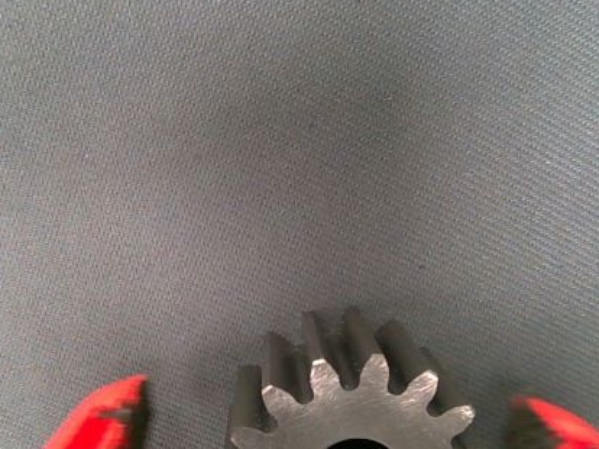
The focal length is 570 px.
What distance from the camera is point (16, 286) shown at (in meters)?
0.101

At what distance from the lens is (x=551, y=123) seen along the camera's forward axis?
0.102 m

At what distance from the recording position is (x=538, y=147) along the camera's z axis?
10.3cm

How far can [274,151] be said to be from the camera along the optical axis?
10.0cm

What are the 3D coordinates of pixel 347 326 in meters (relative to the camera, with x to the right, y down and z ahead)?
(0.009, 0.018, 0.099)

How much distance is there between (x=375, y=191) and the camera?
10.2 cm

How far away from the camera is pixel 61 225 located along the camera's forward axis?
0.100 metres

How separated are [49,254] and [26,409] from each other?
32mm

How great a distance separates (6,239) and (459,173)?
0.082 metres

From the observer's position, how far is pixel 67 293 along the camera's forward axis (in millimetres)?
102

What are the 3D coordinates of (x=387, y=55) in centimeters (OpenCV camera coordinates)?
(1.5, -2.8, 9.9)

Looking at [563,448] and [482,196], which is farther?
[482,196]

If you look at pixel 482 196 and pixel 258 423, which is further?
pixel 482 196

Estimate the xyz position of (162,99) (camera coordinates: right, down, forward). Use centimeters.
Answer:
(-2.3, -2.1, 9.7)

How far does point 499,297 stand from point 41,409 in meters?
0.091

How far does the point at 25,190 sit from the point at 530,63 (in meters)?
0.090

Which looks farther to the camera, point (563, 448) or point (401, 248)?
point (401, 248)

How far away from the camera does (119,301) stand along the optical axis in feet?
0.336

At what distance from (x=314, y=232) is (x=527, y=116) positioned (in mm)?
42

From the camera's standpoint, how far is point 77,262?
0.331 ft

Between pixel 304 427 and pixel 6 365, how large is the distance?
61 mm
